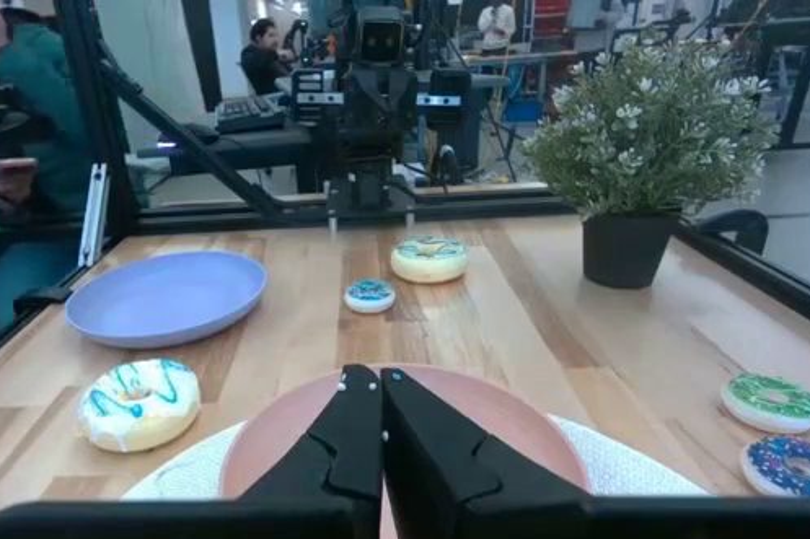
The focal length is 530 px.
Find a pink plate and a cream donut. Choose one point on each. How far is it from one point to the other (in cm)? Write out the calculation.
Pink plate: at (506, 416), depth ≈ 33.0 cm
Cream donut: at (139, 404), depth ≈ 35.1 cm
Gap in the image plane ≈ 23.6 cm
Depth gap = 35.1 - 33.0 = 2.1 cm
Straight-line distance = √(gap in the image plane² + depth gap²) = √(23.6² + 2.1²) = 23.7 cm
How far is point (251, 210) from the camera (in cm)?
78.3
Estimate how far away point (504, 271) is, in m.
0.579
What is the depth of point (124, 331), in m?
0.493
